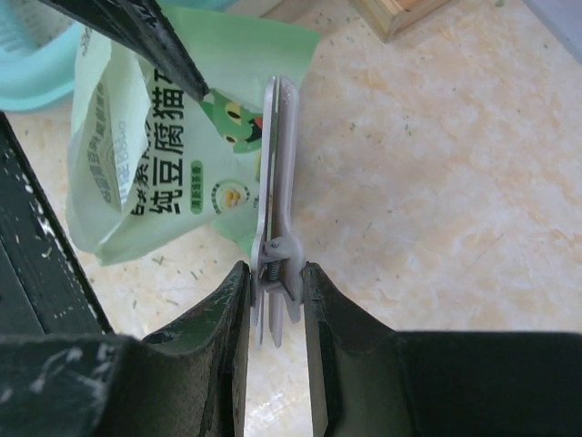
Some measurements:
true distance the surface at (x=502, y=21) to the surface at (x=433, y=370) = 613 millimetres.
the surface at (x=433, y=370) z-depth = 34 millimetres.
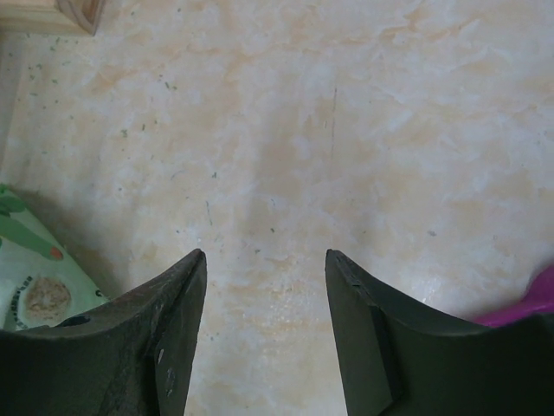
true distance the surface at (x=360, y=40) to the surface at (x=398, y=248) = 191 millimetres.
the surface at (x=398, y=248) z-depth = 283 millimetres.
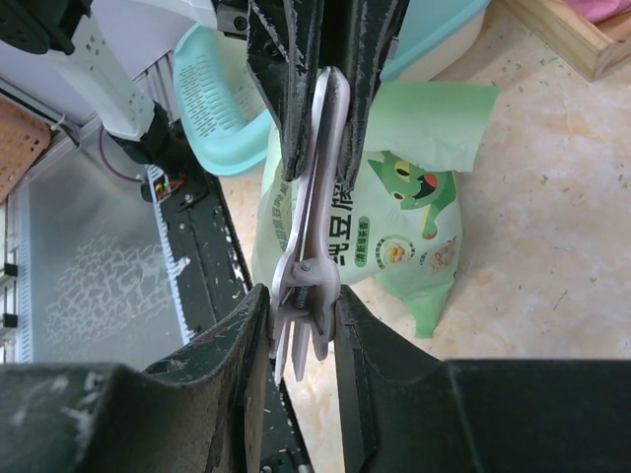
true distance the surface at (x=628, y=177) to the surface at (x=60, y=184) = 1014 millimetres.
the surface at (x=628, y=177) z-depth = 406 millimetres.
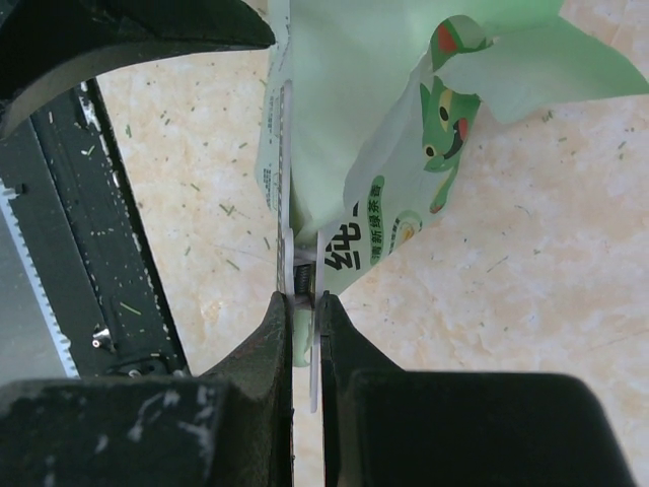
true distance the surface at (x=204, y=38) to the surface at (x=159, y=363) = 360 millimetres.
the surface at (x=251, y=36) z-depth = 169 millimetres.
